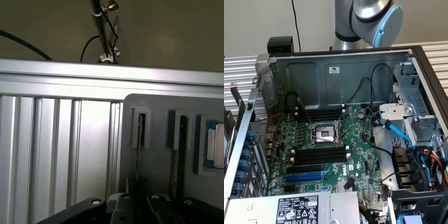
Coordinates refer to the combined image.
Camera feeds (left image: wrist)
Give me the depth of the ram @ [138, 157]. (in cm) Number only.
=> 17
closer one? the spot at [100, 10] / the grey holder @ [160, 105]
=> grey holder @ [160, 105]
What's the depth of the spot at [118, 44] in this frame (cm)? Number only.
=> 104
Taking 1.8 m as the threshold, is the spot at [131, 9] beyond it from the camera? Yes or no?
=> no
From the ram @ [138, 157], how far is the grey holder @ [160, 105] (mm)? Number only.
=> 54
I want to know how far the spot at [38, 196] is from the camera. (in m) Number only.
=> 0.19
